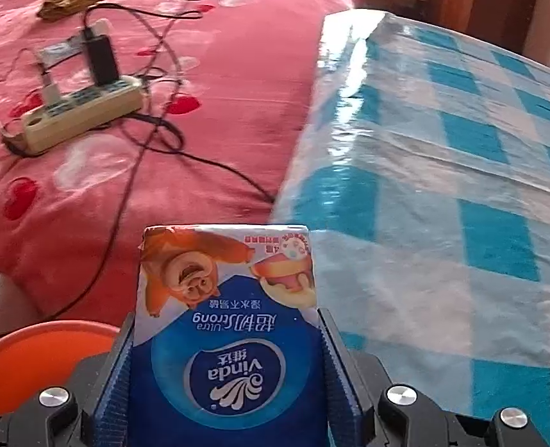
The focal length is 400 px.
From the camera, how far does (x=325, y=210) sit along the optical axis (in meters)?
0.22

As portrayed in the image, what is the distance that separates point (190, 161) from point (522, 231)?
31.7cm

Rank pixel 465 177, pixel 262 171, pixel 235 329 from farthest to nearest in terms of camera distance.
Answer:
pixel 262 171, pixel 465 177, pixel 235 329

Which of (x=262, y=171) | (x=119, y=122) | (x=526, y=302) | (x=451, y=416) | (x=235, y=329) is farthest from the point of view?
(x=119, y=122)

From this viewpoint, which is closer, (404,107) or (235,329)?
(235,329)

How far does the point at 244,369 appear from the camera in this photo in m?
0.10

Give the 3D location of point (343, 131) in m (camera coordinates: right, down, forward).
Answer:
(0.050, -0.064, 0.271)

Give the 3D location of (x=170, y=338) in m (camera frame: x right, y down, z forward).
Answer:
(-0.027, 0.030, 0.097)

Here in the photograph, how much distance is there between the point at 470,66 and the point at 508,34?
1447mm

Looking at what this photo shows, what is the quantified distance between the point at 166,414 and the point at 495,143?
0.31 m

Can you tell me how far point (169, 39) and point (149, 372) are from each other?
0.69 m

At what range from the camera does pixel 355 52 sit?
1.189 ft

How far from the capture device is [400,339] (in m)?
0.17

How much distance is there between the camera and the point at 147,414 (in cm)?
8.7

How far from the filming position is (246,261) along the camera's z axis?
0.11 metres

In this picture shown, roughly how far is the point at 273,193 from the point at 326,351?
10.96 inches

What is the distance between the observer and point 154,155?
0.41 meters

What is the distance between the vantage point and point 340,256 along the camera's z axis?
199 mm

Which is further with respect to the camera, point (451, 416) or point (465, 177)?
point (465, 177)

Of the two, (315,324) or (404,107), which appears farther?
(404,107)

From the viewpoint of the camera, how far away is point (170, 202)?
353 mm

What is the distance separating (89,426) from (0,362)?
0.23 metres

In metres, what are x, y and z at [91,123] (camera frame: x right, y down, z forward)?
(-0.228, -0.127, 0.444)
